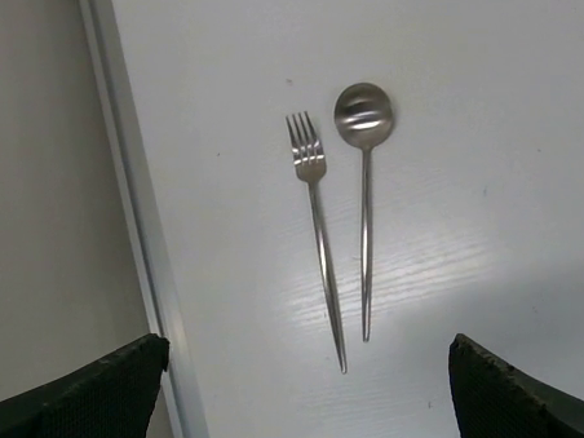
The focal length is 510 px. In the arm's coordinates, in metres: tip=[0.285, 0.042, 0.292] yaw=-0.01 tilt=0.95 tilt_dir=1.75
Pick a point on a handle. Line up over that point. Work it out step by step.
Handle: pixel (330, 287)
Going straight down, the gripper lands at: (404, 322)
Offset right in the picture ≈ -0.063 m
Offset up in the picture ≈ 0.029 m
Picture right, in the arm's axes = (cos(yaw), sin(yaw)) = (cos(-0.01), sin(-0.01)) = (1.000, -0.010)
Picture up, in the arm's axes = (-sin(yaw), cos(yaw)) = (0.010, 1.000)
Move = offset right × picture right + offset up × picture up = -0.063 × (1.000, -0.010) + 0.029 × (0.010, 1.000) = (-0.063, 0.030) m
Goal = tip + move = (0.285, 0.042) + (-0.063, 0.030) = (0.222, 0.072) m
Length of the move = √((-0.063)² + 0.030²) = 0.070 m
Lined up before the move (within 0.02 m)? 0.070 ≥ 0.02, so no
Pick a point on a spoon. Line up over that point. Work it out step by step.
Spoon: pixel (365, 120)
Going straight down, the gripper lands at: (404, 322)
Offset right in the picture ≈ -0.031 m
Offset up in the picture ≈ 0.164 m
Picture right, in the arm's axes = (cos(yaw), sin(yaw)) = (cos(-0.01), sin(-0.01)) = (1.000, -0.010)
Picture up, in the arm's axes = (-sin(yaw), cos(yaw)) = (0.010, 1.000)
Move = offset right × picture right + offset up × picture up = -0.031 × (1.000, -0.010) + 0.164 × (0.010, 1.000) = (-0.029, 0.164) m
Goal = tip + move = (0.285, 0.042) + (-0.029, 0.164) = (0.256, 0.206) m
Length of the move = √((-0.029)² + 0.164²) = 0.167 m
Lined up before the move (within 0.02 m)? 0.167 ≥ 0.02, so no
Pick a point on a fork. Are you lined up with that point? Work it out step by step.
Fork: pixel (306, 149)
Going straight down, the gripper lands at: (404, 322)
Offset right in the picture ≈ -0.083 m
Offset up in the picture ≈ 0.148 m
Picture right, in the arm's axes = (cos(yaw), sin(yaw)) = (cos(-0.01), sin(-0.01)) = (1.000, -0.010)
Picture up, in the arm's axes = (-sin(yaw), cos(yaw)) = (0.010, 1.000)
Move = offset right × picture right + offset up × picture up = -0.083 × (1.000, -0.010) + 0.148 × (0.010, 1.000) = (-0.082, 0.149) m
Goal = tip + move = (0.285, 0.042) + (-0.082, 0.149) = (0.203, 0.191) m
Length of the move = √((-0.082)² + 0.149²) = 0.170 m
Lined up (within 0.02 m)? 0.170 ≥ 0.02, so no
